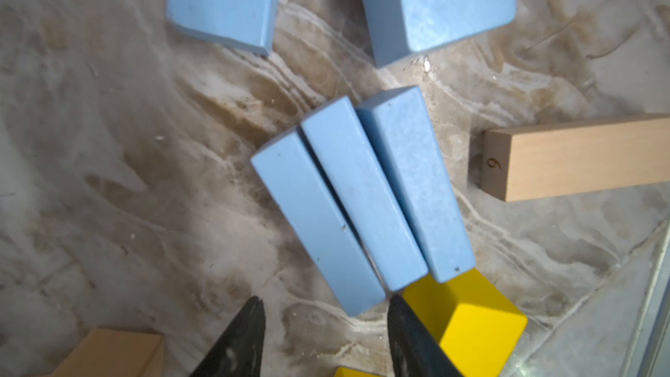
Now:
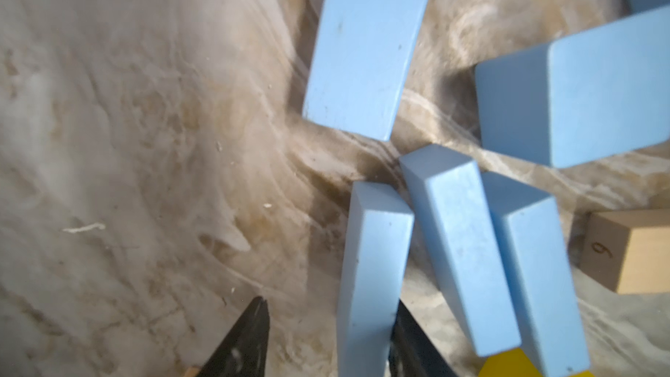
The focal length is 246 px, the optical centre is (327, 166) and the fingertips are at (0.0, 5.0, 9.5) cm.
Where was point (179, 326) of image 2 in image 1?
[76, 283]
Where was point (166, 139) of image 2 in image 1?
[29, 63]
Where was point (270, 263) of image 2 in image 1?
[170, 203]
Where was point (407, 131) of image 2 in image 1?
[299, 50]
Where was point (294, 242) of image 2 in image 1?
[194, 178]
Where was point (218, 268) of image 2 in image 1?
[112, 212]
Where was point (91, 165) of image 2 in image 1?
out of view
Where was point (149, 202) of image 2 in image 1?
[18, 139]
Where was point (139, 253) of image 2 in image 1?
[15, 201]
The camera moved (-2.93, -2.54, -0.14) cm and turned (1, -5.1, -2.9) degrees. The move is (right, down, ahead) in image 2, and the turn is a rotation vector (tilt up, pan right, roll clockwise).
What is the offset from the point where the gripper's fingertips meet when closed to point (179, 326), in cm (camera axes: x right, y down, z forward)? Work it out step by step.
Same point in image 1: (76, 283)
Lens distortion: small
Without the rotation = (76, 283) rotated by (-1, 5.1, 2.9) degrees = (110, 267)
Shift in x = 110 - 179 = -69 px
Pixels from centre = 110 - 327 = -217 px
Depth = (focal length * move right - pixels from centre * move ahead) / shift = (246 * (-2.93) - (-217) * (-0.14)) / (-69) = (-720.78 - 30.38) / (-69) = -751.16 / (-69) = 10.9 cm
Right of the camera: about -6.6 cm
Down from the camera: about 6.6 cm
Offset = (right, down, depth) - fingertips = (-6.6, 6.6, 10.9) - (0.0, 5.0, 9.5) = (-6.6, 1.6, 1.4) cm
Between the fingers? no
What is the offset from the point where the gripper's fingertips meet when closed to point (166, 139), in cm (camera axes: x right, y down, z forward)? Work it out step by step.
Same point in image 1: (29, 63)
Lens distortion: small
Without the rotation = (29, 63) rotated by (-1, 5.1, 2.9) degrees = (84, 64)
Shift in x = 84 - 166 = -82 px
Pixels from centre = 84 - 327 = -243 px
Depth = (focal length * move right - pixels from centre * move ahead) / shift = (246 * (-2.93) - (-243) * (-0.14)) / (-82) = (-720.78 - 34.02) / (-82) = -754.8 / (-82) = 9.2 cm
Right of the camera = (x - centre x) * depth / focal length = (166 - 327) * 9.2 / 246 = -6.0 cm
Down from the camera = (y - centre y) * depth / focal length = (139 - 166) * 9.2 / 246 = -1.0 cm
Offset = (right, down, depth) - fingertips = (-6.0, -1.0, 9.2) - (0.0, 5.0, 9.5) = (-6.0, -6.0, -0.3) cm
Between the fingers? no
